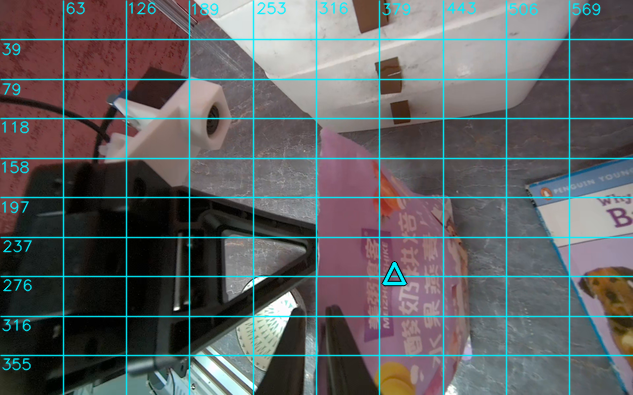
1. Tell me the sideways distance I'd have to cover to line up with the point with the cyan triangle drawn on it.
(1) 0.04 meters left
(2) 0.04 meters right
2
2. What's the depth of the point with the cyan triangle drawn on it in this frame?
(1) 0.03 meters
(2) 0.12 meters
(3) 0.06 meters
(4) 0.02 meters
2
